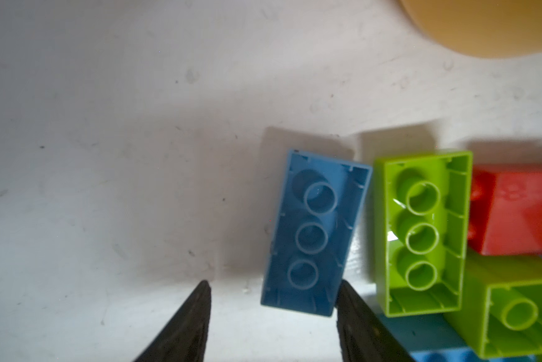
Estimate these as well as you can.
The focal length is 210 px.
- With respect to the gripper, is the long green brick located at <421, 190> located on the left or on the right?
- Right.
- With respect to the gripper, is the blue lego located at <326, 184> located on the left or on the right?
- Right.
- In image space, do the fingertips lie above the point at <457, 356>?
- Yes.
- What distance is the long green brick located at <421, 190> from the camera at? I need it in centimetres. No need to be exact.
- 9 cm.
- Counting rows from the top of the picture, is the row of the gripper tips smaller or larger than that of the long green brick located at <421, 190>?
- Larger.
